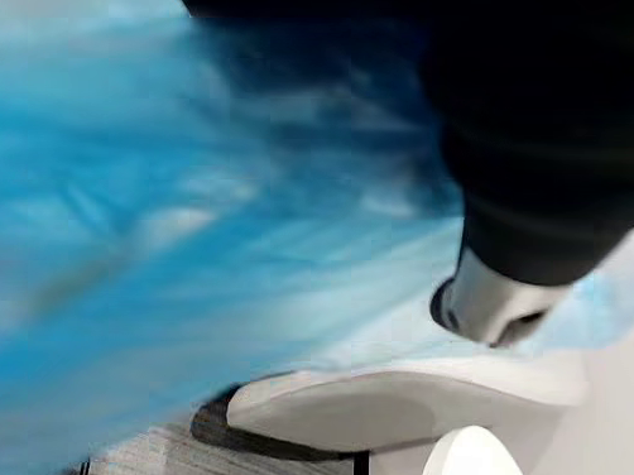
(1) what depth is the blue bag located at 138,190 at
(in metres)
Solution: About 0.114 m
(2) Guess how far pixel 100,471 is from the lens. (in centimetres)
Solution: About 66.0 cm
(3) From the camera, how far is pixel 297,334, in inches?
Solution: About 4.8 in
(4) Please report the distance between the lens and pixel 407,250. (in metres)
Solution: About 0.108 m
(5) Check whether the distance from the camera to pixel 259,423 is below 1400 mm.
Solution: Yes
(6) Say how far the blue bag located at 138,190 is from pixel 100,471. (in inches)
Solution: About 29.1 in
